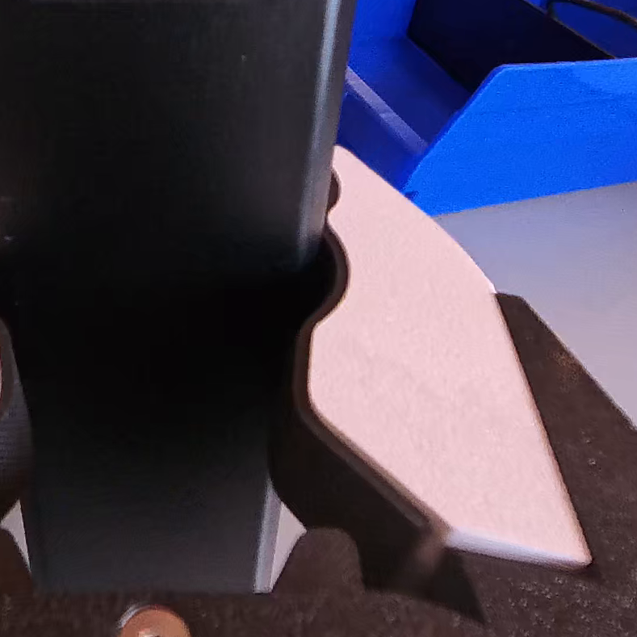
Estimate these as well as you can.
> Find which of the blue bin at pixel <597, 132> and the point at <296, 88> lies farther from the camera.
the blue bin at pixel <597, 132>
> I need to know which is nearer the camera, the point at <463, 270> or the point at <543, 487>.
the point at <543, 487>
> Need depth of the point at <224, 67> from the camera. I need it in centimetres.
about 7.3 centimeters
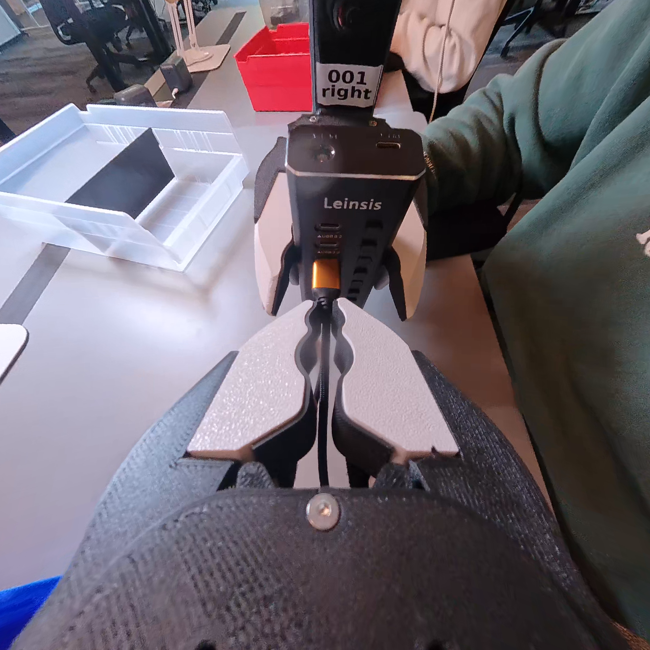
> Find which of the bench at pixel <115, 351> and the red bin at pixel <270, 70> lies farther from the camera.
the red bin
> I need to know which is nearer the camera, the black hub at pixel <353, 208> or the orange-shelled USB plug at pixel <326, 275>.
the black hub
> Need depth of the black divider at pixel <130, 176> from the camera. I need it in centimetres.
about 40.3 centimeters
